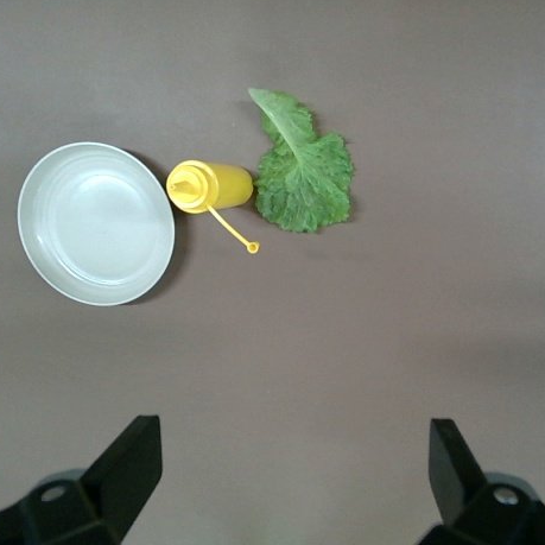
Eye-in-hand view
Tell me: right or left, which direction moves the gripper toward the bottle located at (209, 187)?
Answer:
left
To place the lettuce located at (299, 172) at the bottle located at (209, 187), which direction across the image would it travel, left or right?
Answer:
left
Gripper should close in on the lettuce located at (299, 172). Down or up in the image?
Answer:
up
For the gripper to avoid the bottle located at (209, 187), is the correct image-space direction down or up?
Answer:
down
